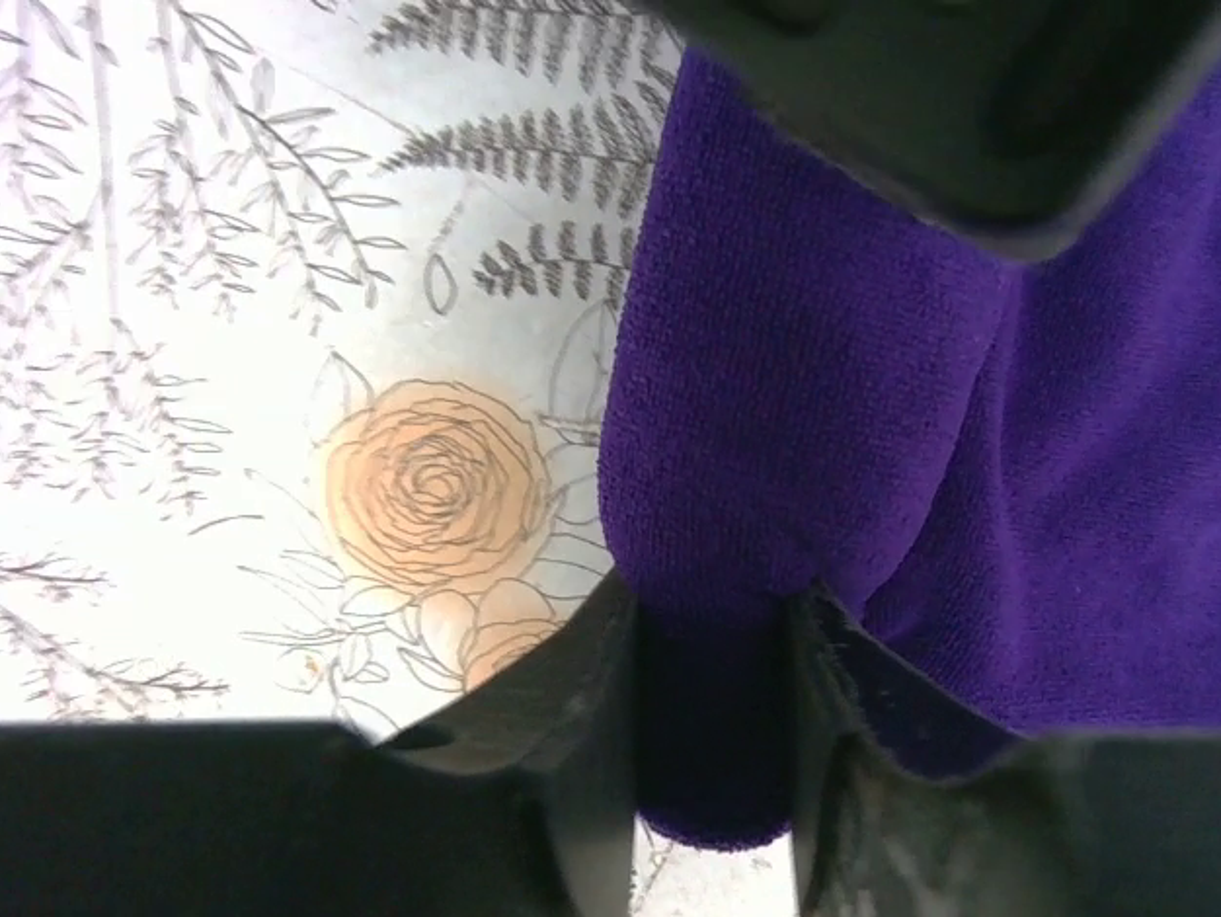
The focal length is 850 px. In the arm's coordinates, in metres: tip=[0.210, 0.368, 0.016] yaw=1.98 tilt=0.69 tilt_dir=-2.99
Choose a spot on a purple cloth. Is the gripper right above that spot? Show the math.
Purple cloth: pixel (1052, 447)
Where the gripper would land: (712, 576)
Offset right in the image ≈ 0.066 m
Offset up in the image ≈ 0.021 m
Image right, in the arm's axes = (cos(yaw), sin(yaw)) = (cos(1.98), sin(1.98)) = (-0.398, 0.917)
Image up, in the arm's axes = (-sin(yaw), cos(yaw)) = (-0.917, -0.398)
Move = offset right × image right + offset up × image up = 0.066 × (-0.398, 0.917) + 0.021 × (-0.917, -0.398) = (-0.046, 0.052) m
Target = tip + move = (0.210, 0.368) + (-0.046, 0.052) = (0.164, 0.420) m
Distance to move = √((-0.046)² + 0.052²) = 0.069 m
Lined up (within 0.02 m)? 0.069 ≥ 0.02, so no
